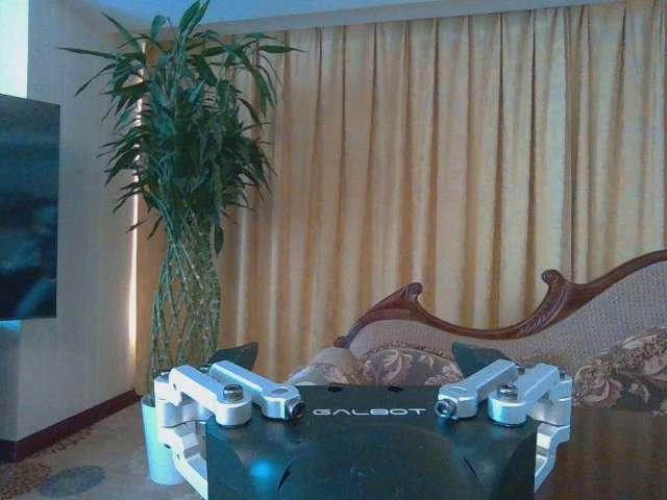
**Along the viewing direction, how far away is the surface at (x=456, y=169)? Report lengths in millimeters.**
2245 millimeters

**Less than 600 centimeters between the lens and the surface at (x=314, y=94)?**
yep

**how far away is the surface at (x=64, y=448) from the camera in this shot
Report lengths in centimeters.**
205 centimeters

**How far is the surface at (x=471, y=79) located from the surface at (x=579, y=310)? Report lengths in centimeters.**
135 centimeters

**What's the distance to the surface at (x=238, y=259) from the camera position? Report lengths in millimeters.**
2500 millimeters

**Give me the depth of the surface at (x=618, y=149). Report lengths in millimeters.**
2115 millimeters

